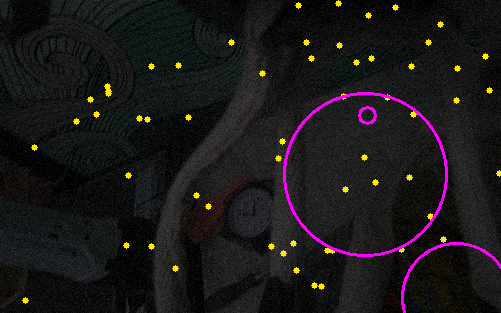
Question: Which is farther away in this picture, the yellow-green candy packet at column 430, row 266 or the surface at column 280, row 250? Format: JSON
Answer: {"answer": "yellow-green candy packet at column 430, row 266"}

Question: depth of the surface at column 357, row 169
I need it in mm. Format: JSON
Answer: {"answer_mm": 445}

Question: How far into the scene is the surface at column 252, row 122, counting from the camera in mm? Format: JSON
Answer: {"answer_mm": 88}

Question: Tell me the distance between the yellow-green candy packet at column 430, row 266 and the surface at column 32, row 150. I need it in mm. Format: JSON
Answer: {"answer_mm": 769}

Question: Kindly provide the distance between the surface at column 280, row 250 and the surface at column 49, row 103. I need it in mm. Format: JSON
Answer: {"answer_mm": 614}

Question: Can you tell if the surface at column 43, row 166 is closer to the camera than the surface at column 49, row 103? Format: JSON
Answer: {"answer": false}

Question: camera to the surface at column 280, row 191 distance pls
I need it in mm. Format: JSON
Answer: {"answer_mm": 96}

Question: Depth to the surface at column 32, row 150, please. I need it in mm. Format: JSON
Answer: {"answer_mm": 601}

